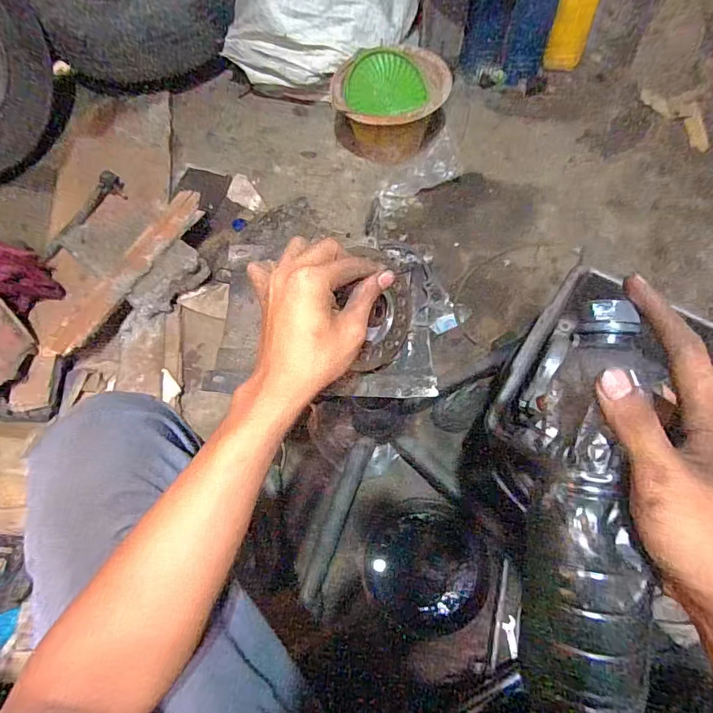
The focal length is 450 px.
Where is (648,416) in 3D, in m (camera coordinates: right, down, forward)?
(0.147, 0.030, 0.226)

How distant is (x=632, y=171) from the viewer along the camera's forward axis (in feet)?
3.392

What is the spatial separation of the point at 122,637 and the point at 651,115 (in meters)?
1.393

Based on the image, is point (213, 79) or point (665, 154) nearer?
point (665, 154)

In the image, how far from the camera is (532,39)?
3.501 ft

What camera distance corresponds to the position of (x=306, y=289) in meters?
0.309

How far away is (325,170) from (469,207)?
0.353 meters

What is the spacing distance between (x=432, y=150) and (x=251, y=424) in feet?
2.985

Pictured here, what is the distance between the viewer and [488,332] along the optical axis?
892 millimetres

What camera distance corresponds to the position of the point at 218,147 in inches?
44.60

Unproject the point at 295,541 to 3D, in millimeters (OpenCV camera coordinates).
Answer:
(-99, 298, 721)

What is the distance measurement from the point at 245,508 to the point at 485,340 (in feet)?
2.221

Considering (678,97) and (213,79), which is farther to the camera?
(213,79)

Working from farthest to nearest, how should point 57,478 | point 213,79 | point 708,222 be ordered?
1. point 213,79
2. point 708,222
3. point 57,478

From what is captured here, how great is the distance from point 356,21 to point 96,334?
87.7cm

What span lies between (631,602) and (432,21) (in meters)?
1.264

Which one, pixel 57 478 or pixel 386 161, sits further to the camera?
pixel 386 161

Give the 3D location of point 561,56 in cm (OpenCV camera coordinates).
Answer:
(51.3, -74.8, 111.6)

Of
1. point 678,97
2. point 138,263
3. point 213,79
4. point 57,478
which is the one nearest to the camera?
point 57,478

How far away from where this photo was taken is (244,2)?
101.7 centimetres

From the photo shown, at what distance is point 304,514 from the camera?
744mm

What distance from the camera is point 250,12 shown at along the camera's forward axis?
1.015 m

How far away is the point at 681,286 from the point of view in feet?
3.033
